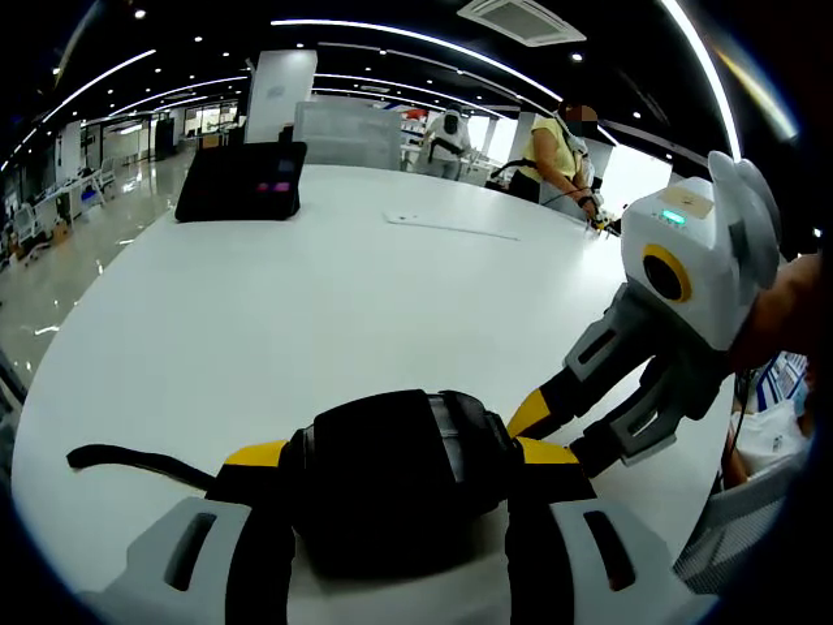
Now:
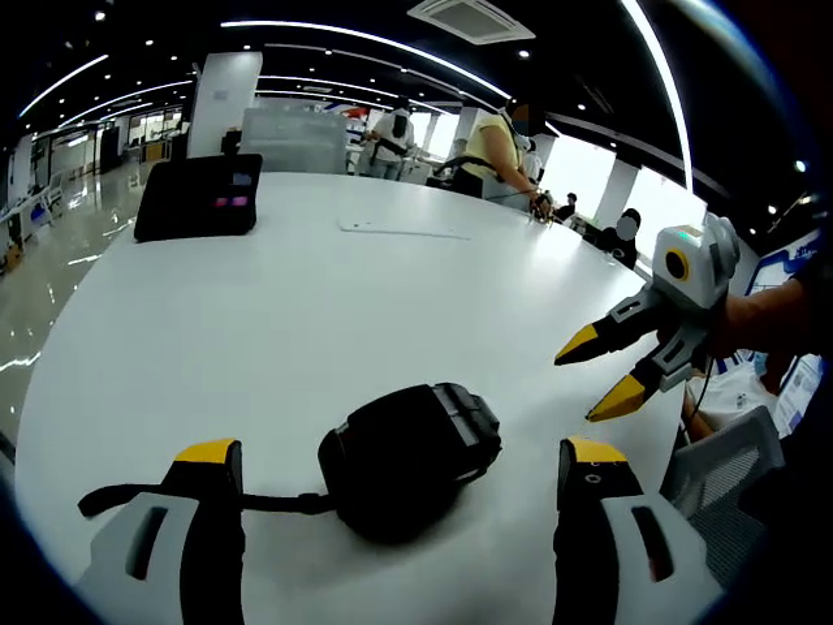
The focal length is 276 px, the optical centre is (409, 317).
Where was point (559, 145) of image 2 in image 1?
[616, 154]
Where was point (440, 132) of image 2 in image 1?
[499, 136]
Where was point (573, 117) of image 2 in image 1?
[629, 126]
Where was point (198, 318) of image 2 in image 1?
[223, 296]
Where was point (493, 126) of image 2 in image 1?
[544, 128]
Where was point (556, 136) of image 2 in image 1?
[613, 144]
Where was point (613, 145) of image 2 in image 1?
[669, 156]
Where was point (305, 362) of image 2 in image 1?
[321, 351]
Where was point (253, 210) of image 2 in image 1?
[295, 196]
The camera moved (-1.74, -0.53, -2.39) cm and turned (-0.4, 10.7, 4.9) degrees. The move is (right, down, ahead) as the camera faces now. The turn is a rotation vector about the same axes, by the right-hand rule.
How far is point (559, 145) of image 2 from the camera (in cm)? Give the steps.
Match in image 1: (616, 154)
Lens distortion: too large to triangulate
Estimated depth ≈ 465.7 cm
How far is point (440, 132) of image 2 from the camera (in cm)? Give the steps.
Match in image 1: (499, 136)
Lens distortion: too large to triangulate
Estimated depth ≈ 557.5 cm
